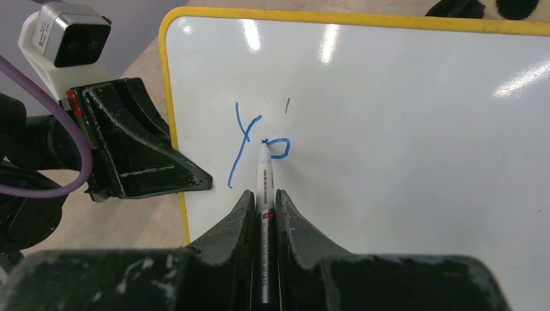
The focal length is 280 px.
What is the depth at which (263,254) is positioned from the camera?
0.314 ft

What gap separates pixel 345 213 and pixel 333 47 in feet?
0.374

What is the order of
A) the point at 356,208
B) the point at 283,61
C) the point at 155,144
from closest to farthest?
the point at 283,61 → the point at 356,208 → the point at 155,144

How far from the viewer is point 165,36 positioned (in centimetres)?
19.7

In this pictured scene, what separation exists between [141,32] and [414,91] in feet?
2.089

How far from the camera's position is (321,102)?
0.173m

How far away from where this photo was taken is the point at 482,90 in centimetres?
13.9

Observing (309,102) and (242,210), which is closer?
(242,210)

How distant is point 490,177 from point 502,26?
7.7 cm

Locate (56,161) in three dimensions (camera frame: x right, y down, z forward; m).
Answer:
(-0.202, 0.004, 0.256)

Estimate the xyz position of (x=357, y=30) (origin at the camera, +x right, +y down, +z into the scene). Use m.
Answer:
(0.045, -0.069, 0.152)

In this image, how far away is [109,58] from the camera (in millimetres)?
579

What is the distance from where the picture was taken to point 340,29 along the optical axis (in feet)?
0.508

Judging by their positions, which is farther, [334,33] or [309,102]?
[309,102]

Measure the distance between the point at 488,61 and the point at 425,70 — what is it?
0.028 meters

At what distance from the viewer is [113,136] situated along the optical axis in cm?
23.3

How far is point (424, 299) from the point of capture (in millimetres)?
31

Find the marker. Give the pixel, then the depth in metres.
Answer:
(264,184), 0.137 metres
